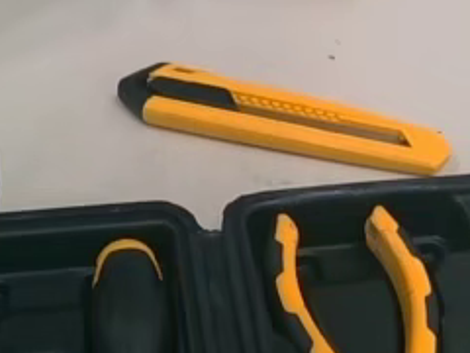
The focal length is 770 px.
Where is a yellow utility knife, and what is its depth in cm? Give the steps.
Position in the image: (173, 97)
Edges: (120, 85), (448, 156)
Apparent size = √((448 - 120)² + (156 - 85)²) = 336 px
True size ≈ 14.1 cm
Depth = focal length · true size / apparent size = 770 · 14.1 / 336 = 32.3 cm
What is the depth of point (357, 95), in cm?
34.7
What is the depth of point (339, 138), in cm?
31.8
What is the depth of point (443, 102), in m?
0.35
